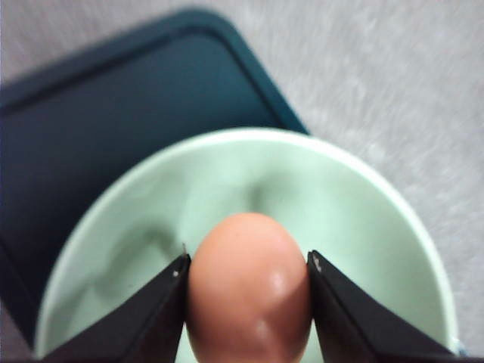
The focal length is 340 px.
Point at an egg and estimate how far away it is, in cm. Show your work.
Position in the image: (249, 302)
Endpoints: (187, 288), (308, 288)
Size in pixels = 308 - 187 = 121 px
Physical size ≈ 3.9 cm
Distance = focal length * physical size / size in pixels = 340 * 3.9 / 121 = 11.0 cm
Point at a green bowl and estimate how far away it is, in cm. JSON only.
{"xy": [340, 209], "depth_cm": 14.7}
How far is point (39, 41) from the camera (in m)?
0.181
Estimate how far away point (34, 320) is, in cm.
14.8
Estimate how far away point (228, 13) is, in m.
0.208
